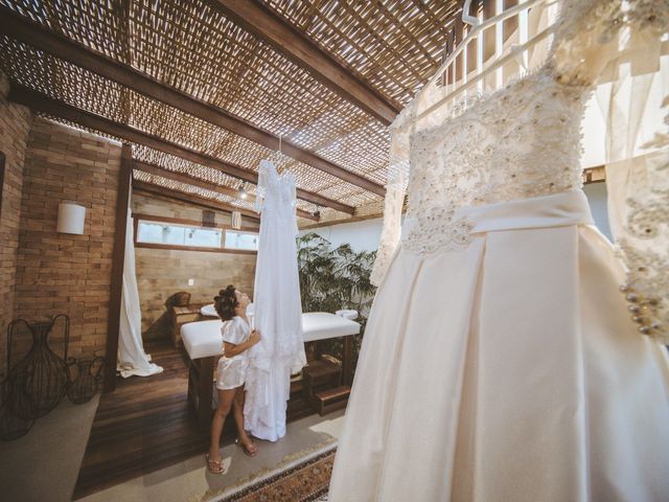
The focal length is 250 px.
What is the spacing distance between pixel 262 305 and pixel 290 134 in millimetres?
1744

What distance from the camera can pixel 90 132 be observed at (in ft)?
9.64

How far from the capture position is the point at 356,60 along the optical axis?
5.41 feet

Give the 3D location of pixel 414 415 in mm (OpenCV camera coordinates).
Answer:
(228, 470, 700)

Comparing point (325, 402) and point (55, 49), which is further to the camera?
point (325, 402)

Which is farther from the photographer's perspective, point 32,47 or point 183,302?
point 183,302

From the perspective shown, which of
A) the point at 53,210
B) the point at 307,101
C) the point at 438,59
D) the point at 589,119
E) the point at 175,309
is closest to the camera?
the point at 589,119

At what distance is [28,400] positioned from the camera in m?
2.34

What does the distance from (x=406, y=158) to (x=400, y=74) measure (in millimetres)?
915

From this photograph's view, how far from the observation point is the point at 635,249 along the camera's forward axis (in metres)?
0.52

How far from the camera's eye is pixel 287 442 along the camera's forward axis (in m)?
2.22

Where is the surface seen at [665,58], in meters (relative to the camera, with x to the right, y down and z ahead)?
(0.73, -0.43, 0.54)

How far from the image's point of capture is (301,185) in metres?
4.09

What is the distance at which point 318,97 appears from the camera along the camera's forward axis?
6.61 ft

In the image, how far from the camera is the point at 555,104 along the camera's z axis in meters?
0.65

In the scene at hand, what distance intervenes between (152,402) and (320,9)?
3947mm

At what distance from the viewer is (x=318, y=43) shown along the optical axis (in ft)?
5.08

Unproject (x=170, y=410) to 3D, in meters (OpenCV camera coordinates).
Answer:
(-1.78, 1.74, 2.67)

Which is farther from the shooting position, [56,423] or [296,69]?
[56,423]

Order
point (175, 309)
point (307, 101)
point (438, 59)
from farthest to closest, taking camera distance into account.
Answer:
point (175, 309)
point (307, 101)
point (438, 59)

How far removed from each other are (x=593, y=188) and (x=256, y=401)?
3.62m

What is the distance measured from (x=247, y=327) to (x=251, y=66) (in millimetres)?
2011

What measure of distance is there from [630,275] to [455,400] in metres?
0.47
